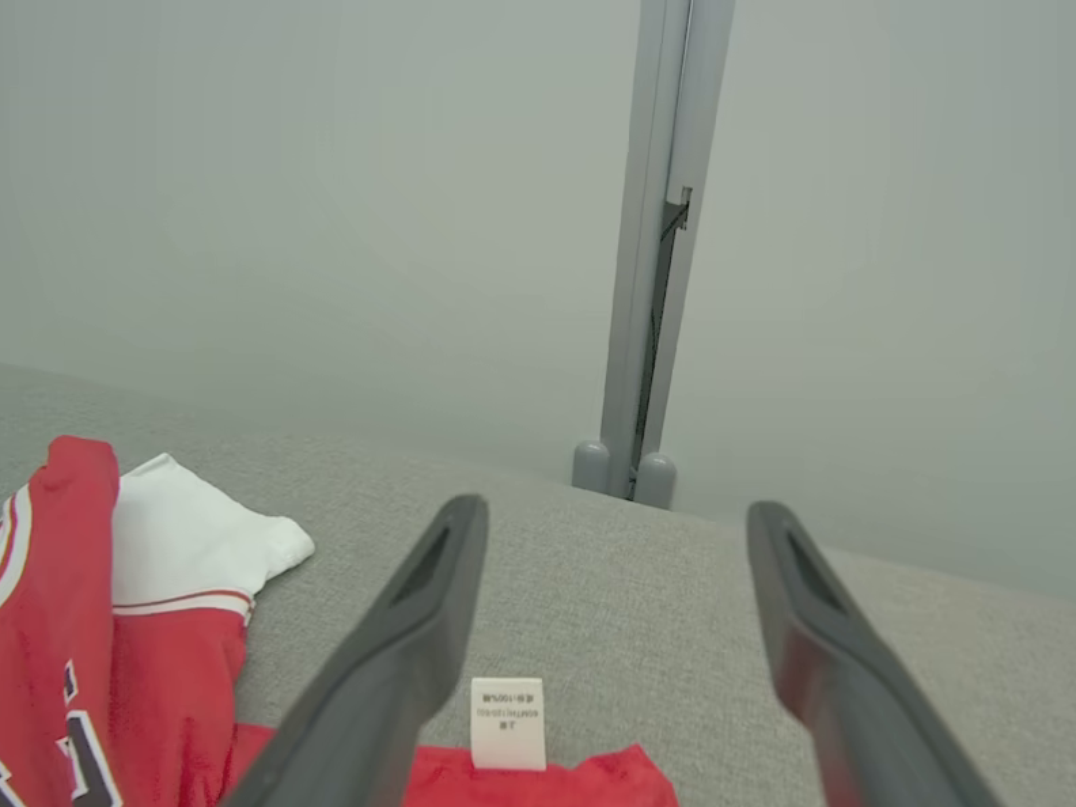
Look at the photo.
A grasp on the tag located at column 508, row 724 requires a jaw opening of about 2.5 cm.
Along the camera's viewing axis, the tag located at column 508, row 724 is 22.5 cm out.
